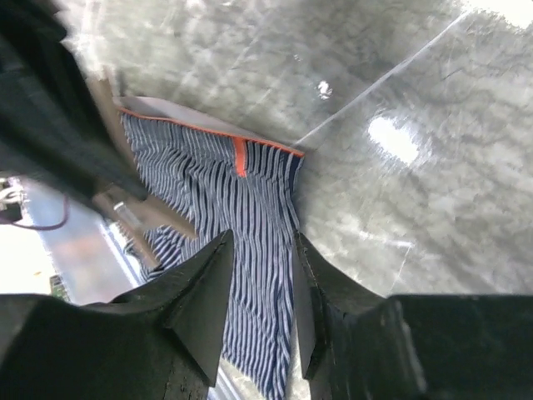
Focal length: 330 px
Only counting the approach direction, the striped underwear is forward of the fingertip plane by 0.099 m.
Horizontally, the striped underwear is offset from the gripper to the left.
